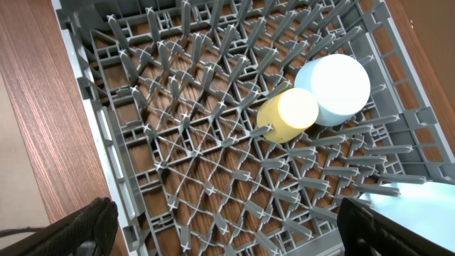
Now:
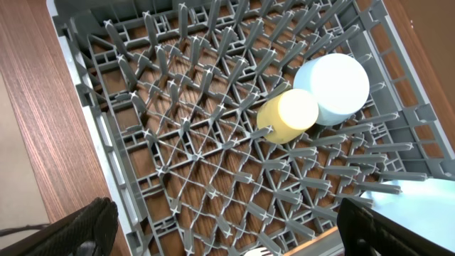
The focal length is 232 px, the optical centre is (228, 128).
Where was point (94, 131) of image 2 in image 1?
[94, 126]
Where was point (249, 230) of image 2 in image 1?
[246, 229]
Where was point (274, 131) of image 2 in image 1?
[274, 129]
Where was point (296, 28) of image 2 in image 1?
[299, 28]
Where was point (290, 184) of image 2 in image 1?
[288, 184]
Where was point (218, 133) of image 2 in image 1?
[218, 130]
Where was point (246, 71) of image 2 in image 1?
[247, 70]
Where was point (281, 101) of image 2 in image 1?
[281, 100]
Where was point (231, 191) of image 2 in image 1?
[229, 189]
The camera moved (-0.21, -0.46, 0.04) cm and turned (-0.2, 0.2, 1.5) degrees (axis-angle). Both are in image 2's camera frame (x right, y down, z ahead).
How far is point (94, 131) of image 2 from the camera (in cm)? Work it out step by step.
In image 1: (94, 126)
Lens distortion: small
Corrected for the turn = (94, 126) rotated by (0.2, -0.2, -1.5) degrees = (93, 129)
Parallax in y = 129 - 131 = -2 px, too small to triangulate
Depth by eye ≈ 28.3 cm
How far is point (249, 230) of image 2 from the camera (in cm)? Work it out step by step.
In image 1: (246, 229)
Lens distortion: small
Corrected for the turn = (246, 229) rotated by (0.2, -0.2, -1.5) degrees = (248, 228)
Parallax in y = 228 - 230 = -2 px, too small to triangulate
Depth by eye ≈ 37.7 cm
